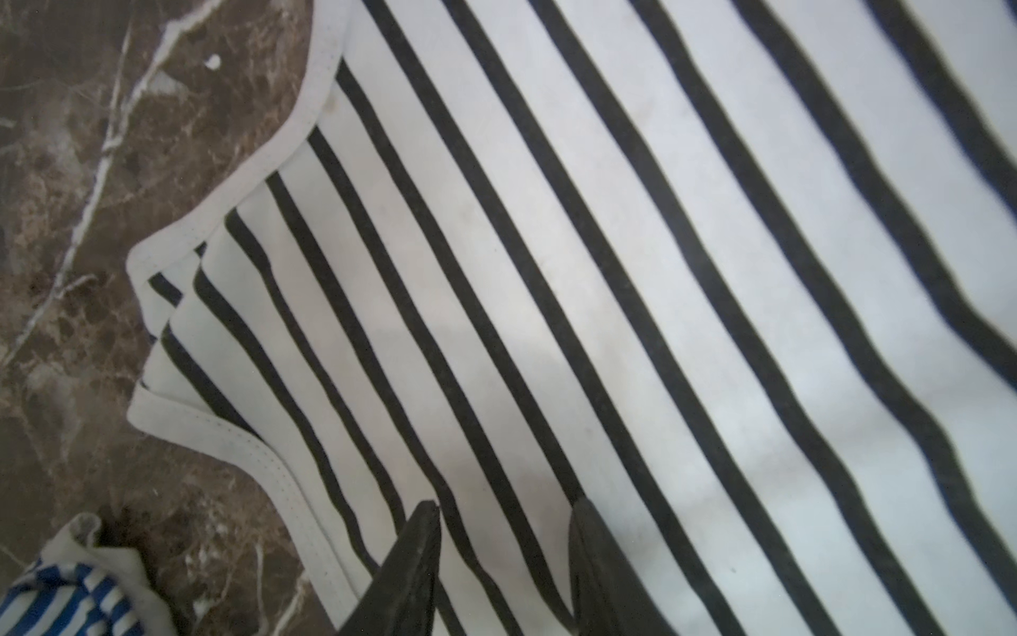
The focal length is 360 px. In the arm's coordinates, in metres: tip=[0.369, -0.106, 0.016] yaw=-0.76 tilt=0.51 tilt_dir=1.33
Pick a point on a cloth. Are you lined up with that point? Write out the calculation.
Cloth: at (609, 250)
Where the gripper would land: (511, 502)
Offset right in the picture: about 0.026 m
Offset up in the picture: about 0.067 m
Picture right, in the arm's axes = (cos(yaw), sin(yaw)) = (cos(-0.76), sin(-0.76)) = (0.725, -0.689)
Picture up, in the arm's axes = (-sin(yaw), cos(yaw)) = (0.689, 0.725)
Move = offset right * picture right + offset up * picture up = 0.026 * (0.725, -0.689) + 0.067 * (0.689, 0.725) = (0.065, 0.031) m
Target = tip + move = (0.369, -0.106) + (0.065, 0.031) = (0.434, -0.075) m
Distance to move = sqrt(0.065^2 + 0.031^2) = 0.072 m
Lined up (within 0.02 m)? 0.072 >= 0.02, so no
